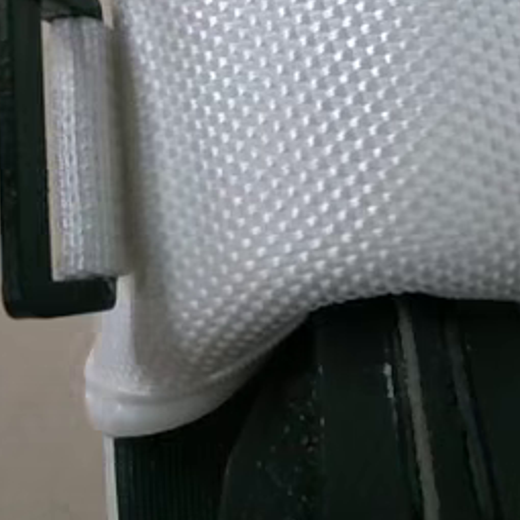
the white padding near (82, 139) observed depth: 8 centimetres.
